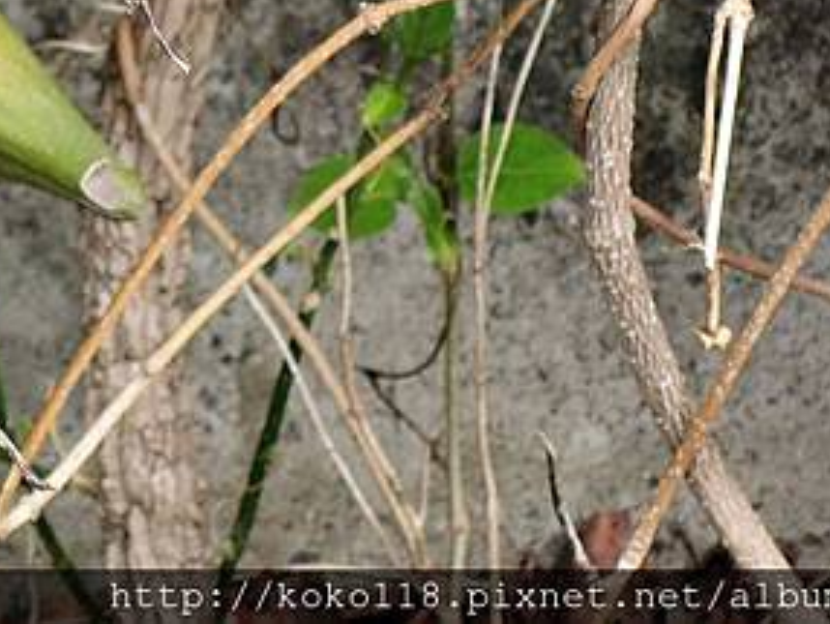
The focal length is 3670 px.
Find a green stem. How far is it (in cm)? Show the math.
Position in the image: (271, 428)
Edge pixels: (222, 616), (332, 239)
Span in pixels = √((332 - 222)² + (616 - 239)²) = 393 px
Actual span ≈ 6.9 cm
Depth = focal length · actual span / span in pixels = 3670 · 6.9 / 393 = 64.4 cm
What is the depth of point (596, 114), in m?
0.555
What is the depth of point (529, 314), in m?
0.719
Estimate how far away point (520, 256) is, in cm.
71.6
